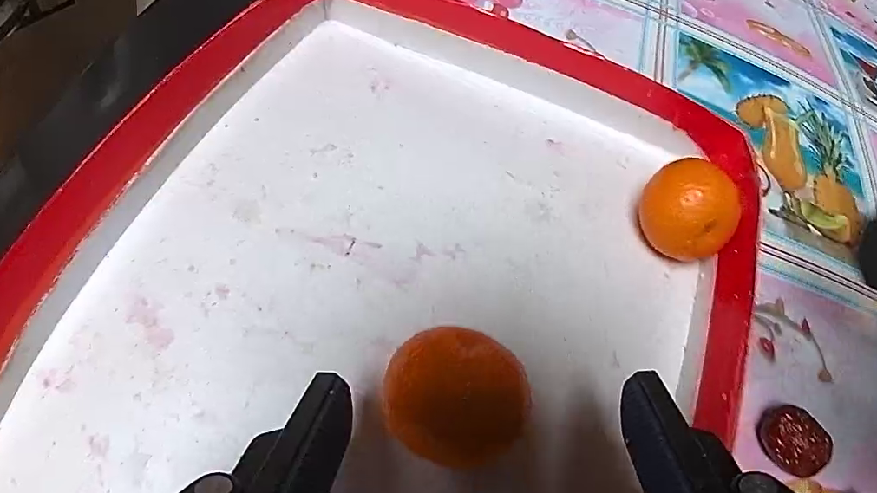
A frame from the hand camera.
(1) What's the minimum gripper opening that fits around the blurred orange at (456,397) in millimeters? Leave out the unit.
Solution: 36
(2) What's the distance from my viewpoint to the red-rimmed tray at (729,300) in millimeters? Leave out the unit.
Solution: 163
